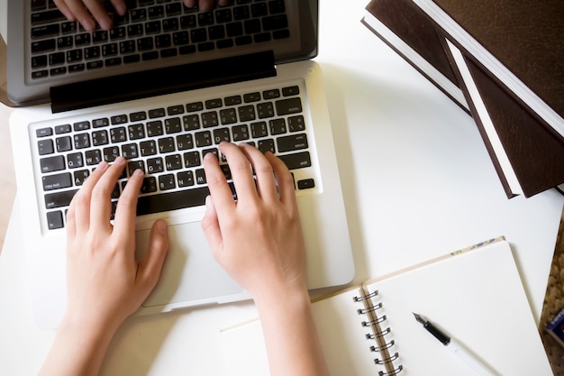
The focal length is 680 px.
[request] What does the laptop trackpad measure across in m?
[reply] 0.102 meters
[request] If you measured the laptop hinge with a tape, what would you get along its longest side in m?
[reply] 0.225 meters
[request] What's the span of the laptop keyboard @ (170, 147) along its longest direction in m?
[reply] 0.272 meters
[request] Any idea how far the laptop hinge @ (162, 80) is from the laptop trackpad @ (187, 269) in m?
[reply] 0.188 meters
